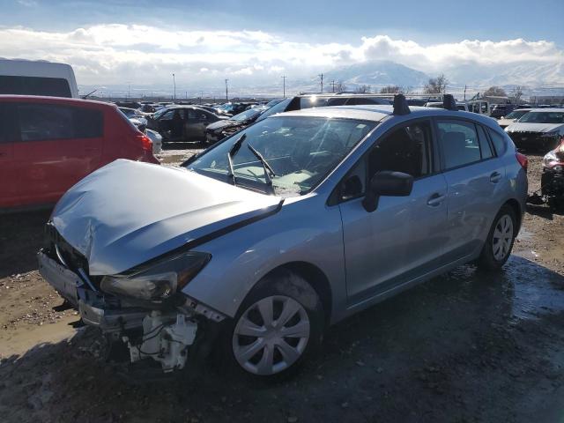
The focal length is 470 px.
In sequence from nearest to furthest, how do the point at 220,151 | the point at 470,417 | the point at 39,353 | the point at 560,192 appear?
the point at 470,417 → the point at 39,353 → the point at 220,151 → the point at 560,192

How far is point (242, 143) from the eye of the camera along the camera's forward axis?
3988 millimetres

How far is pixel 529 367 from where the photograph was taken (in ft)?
10.5

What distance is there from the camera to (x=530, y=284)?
465 cm

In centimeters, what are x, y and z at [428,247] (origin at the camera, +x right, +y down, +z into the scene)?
(117, 28, 372)

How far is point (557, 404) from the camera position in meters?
2.82

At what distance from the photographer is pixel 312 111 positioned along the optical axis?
4105 millimetres

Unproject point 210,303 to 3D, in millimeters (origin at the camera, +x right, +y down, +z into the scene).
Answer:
(-373, 479, 2430)

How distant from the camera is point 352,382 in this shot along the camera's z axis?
2.96 meters

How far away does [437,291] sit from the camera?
440 centimetres

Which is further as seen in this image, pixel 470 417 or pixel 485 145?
pixel 485 145

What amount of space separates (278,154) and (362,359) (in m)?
1.62

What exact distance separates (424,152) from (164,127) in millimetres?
16262

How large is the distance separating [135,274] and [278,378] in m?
1.10

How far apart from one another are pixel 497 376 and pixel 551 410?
14.5 inches

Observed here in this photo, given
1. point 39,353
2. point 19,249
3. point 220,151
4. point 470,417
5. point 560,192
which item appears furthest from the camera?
point 560,192

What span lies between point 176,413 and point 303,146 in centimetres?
205

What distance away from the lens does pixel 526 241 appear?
19.7 feet

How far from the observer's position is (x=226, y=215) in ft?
8.70

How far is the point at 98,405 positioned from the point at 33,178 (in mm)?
3969

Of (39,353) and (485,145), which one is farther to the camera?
(485,145)

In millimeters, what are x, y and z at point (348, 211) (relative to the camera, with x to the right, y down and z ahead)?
(442, -3, 3102)

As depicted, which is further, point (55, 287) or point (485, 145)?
point (485, 145)
